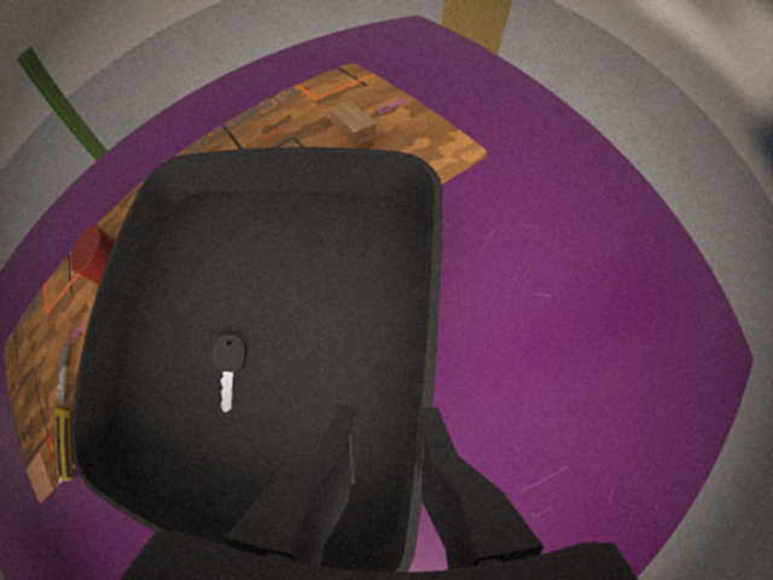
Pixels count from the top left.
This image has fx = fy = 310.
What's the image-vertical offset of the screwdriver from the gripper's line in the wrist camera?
0.073 m down.
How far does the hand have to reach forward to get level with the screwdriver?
0.030 m.
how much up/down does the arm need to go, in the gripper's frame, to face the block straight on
0.179 m up.
